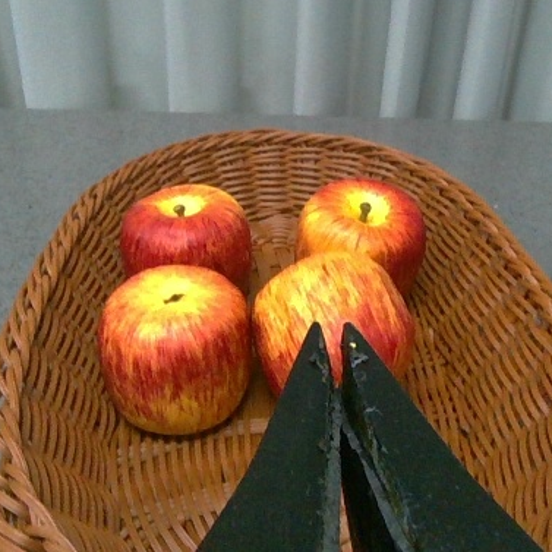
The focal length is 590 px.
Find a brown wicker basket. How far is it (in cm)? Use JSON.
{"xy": [513, 382], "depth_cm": 25.5}
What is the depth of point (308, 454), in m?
0.07
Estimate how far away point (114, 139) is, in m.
0.58
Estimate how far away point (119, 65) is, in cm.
69.0
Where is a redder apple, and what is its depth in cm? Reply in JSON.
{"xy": [174, 328], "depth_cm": 23.1}
